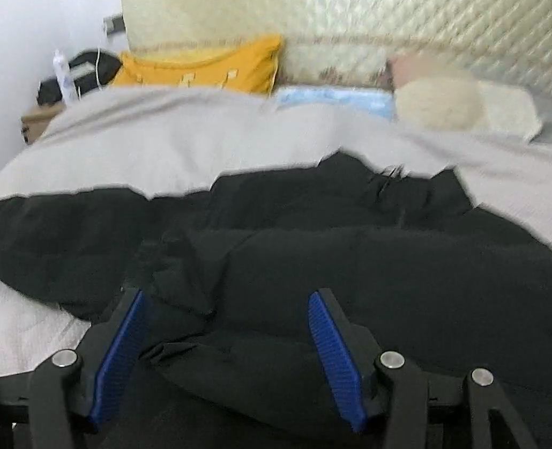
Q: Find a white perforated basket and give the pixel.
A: No white perforated basket in this image
Q: Where in the image do you see the jacket, and how far from the camera (in mm)?
A: (338, 275), 238 millimetres
